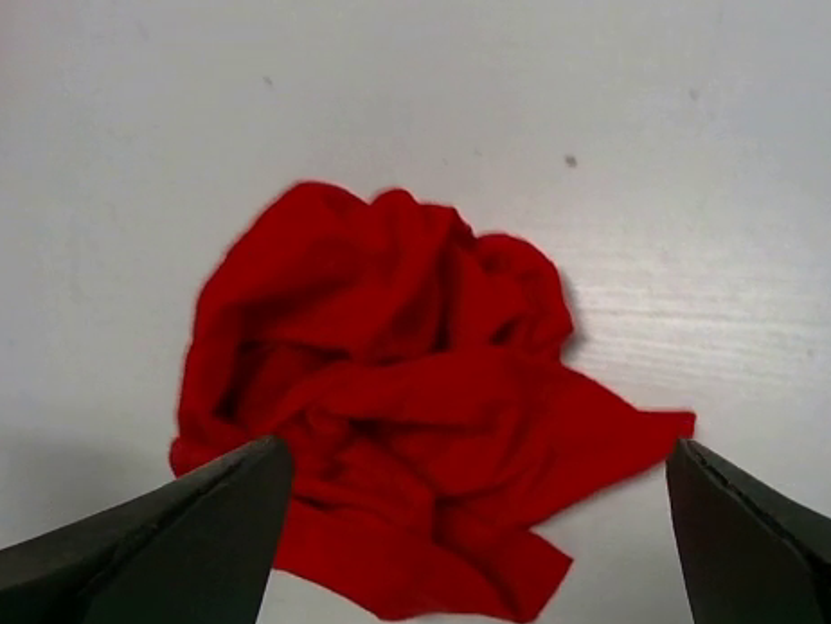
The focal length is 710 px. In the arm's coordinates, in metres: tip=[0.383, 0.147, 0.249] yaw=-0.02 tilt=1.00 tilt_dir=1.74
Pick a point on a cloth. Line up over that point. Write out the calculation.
Cloth: at (385, 338)
Spot straight below the gripper: (617, 448)
Error right in the image ≈ -0.091 m
Error up in the image ≈ 0.048 m
Image right, in the arm's axes = (cos(yaw), sin(yaw)) = (cos(-0.02), sin(-0.02)) = (1.000, -0.020)
Image up, in the arm's axes = (-sin(yaw), cos(yaw)) = (0.020, 1.000)
Move = error right * image right + error up * image up = -0.091 * (1.000, -0.020) + 0.048 * (0.020, 1.000) = (-0.090, 0.050) m
New position = tip + move = (0.383, 0.147) + (-0.090, 0.050) = (0.293, 0.197) m
Distance to move = sqrt((-0.090)^2 + 0.050^2) = 0.103 m
Lined up to begin with (within 0.02 m)? 0.103 >= 0.02, so no
